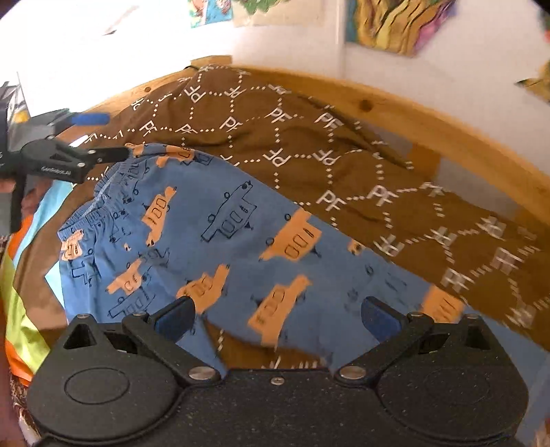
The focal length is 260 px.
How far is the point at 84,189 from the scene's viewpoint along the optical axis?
1.086ft

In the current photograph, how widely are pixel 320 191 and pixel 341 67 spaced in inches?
9.83

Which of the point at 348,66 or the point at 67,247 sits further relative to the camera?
the point at 348,66

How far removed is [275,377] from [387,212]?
0.988 ft

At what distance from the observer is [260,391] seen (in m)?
0.050

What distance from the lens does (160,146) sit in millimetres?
325

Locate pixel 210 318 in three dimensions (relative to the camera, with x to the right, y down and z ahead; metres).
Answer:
(-0.075, 0.089, 0.265)

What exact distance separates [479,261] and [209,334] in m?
0.326

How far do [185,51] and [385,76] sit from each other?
0.682 meters

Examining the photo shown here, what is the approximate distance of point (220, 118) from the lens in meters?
0.368

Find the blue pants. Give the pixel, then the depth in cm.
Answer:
(241,234), 30.4 cm

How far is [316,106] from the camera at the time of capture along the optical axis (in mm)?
363

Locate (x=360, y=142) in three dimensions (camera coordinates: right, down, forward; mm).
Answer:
(119, -138, 342)

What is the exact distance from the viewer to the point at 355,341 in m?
0.194

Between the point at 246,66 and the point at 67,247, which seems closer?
the point at 67,247

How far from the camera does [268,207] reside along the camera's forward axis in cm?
31.9

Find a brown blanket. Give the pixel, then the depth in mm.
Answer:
(292, 138), 348 mm

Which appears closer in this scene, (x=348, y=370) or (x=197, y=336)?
(x=348, y=370)

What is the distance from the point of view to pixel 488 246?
0.764 ft
